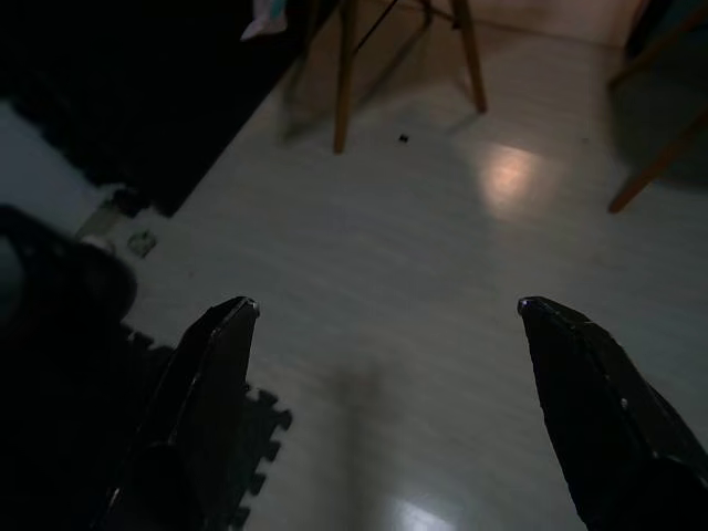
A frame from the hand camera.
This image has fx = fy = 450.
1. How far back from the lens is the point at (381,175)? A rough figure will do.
96 centimeters
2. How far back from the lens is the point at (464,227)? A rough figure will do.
90 centimeters
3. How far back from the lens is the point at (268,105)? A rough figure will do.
108 centimeters
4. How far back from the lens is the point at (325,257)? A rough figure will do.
89 centimeters
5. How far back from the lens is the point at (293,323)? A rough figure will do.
85 centimeters
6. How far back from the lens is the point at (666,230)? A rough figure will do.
86 centimeters
